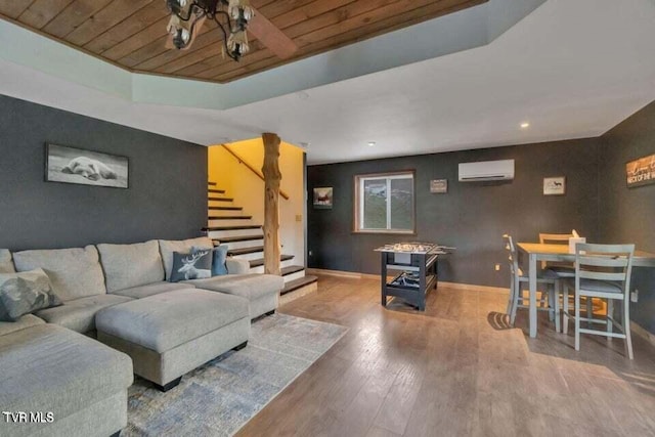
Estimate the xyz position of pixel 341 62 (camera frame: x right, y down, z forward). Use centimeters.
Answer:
(11, -120, 215)

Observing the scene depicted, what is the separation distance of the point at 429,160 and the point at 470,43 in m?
3.24

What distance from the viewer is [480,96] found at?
2469 mm

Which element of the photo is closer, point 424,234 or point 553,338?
point 553,338

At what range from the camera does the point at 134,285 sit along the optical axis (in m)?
2.91

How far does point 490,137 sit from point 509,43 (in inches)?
96.3

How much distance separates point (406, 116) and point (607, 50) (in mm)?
1515

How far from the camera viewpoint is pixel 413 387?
1.96 metres

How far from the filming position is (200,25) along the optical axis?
138 cm

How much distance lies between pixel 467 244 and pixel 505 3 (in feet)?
12.0

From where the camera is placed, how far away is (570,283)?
2812 mm

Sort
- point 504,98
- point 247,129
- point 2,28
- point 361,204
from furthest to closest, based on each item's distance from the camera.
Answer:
point 361,204
point 247,129
point 504,98
point 2,28

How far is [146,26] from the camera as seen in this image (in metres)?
1.90

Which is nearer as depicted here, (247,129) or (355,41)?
(355,41)

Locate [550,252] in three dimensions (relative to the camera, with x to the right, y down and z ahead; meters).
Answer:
(2.25, 0.34, 2.81)

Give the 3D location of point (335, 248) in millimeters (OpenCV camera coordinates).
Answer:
(157, 609, 5719)

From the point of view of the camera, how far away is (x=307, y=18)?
1798 millimetres

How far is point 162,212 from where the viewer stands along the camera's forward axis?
147 inches

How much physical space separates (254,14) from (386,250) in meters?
2.98

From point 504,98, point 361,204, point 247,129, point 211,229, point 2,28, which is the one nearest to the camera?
point 2,28

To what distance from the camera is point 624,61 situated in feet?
6.30

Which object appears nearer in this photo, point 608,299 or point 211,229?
point 608,299

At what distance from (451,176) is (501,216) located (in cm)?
98
